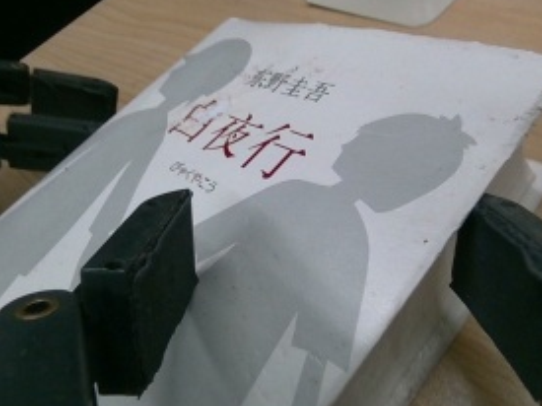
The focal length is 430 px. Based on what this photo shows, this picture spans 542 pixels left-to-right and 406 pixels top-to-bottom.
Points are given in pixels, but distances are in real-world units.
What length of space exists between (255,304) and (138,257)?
0.088 ft

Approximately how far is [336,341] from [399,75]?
0.272ft

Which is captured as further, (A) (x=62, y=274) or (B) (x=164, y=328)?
(A) (x=62, y=274)

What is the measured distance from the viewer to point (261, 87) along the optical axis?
153 mm

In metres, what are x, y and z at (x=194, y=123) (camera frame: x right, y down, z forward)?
(-0.027, -0.028, 0.151)

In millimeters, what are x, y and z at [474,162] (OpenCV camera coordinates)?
(43, -9, 89)

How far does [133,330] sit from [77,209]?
0.274 feet

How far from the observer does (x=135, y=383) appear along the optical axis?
0.071m

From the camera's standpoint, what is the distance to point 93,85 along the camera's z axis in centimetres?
21.6

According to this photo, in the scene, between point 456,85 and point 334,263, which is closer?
point 334,263

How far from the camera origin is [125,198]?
0.431 ft

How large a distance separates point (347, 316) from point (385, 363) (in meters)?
0.020

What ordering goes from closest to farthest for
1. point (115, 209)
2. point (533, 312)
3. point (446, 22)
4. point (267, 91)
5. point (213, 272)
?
point (533, 312) < point (213, 272) < point (115, 209) < point (267, 91) < point (446, 22)

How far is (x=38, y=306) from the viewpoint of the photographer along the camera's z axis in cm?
6.6

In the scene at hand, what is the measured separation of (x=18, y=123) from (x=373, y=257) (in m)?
0.157

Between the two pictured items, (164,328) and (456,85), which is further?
(456,85)

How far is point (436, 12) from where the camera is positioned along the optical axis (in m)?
0.209

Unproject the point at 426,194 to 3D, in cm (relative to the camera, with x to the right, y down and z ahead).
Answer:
(3.2, -0.2, 8.7)

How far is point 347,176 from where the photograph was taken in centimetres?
9.8

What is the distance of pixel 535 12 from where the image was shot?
18.4 cm

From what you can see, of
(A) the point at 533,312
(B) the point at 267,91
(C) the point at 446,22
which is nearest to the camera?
(A) the point at 533,312

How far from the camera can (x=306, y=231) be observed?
0.303 feet

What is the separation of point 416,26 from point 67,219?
180mm
